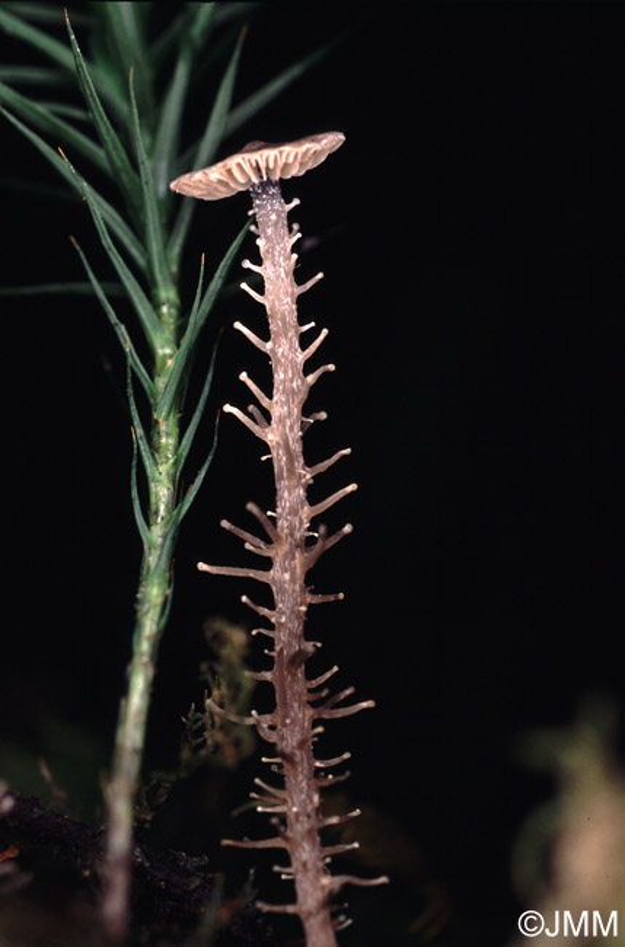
The mushroom cap is how far from the camera, in m? Leave out the unit. 0.06
